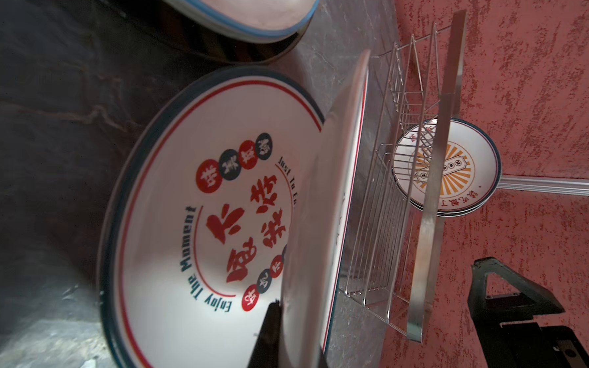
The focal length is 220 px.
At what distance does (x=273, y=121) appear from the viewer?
0.159 metres

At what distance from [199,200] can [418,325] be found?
0.788 ft

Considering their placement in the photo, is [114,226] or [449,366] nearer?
[114,226]

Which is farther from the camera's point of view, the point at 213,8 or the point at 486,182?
the point at 486,182

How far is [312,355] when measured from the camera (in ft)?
0.207

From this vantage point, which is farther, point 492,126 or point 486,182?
point 492,126

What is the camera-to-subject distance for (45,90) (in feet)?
0.269

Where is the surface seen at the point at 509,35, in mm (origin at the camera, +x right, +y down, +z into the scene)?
(400, -260, 432)

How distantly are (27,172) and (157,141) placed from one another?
4.7 cm

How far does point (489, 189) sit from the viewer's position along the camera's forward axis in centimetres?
40.7

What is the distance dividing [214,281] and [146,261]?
51 millimetres

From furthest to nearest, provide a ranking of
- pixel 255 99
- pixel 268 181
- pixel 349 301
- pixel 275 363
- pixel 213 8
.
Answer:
pixel 349 301, pixel 268 181, pixel 255 99, pixel 213 8, pixel 275 363

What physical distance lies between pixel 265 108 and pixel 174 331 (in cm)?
12.8

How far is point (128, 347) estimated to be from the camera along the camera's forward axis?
0.086 metres

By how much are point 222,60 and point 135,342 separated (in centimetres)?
12.7

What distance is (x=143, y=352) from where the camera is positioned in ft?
0.302

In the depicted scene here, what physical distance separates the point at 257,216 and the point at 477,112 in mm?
685

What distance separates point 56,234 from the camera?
8.8 cm

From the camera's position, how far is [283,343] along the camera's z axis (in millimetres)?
64

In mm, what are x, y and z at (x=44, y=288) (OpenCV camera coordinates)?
(-102, 40, 86)

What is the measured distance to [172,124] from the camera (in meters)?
0.093

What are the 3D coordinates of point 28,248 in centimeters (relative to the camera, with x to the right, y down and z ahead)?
(-10.3, 2.3, 8.2)

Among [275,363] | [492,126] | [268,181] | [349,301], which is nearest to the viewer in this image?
[275,363]
